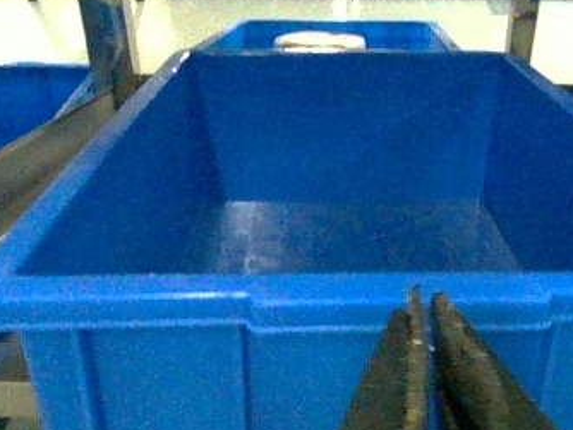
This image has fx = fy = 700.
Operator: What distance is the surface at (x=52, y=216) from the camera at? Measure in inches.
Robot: 13.9 inches
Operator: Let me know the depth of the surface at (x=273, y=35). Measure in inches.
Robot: 44.1 inches
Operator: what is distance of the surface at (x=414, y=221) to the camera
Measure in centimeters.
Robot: 72.4 centimeters
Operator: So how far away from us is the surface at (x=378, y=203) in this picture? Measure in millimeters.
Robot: 767 millimeters
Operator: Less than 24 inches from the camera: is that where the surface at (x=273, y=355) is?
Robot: yes
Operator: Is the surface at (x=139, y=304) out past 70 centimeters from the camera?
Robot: no
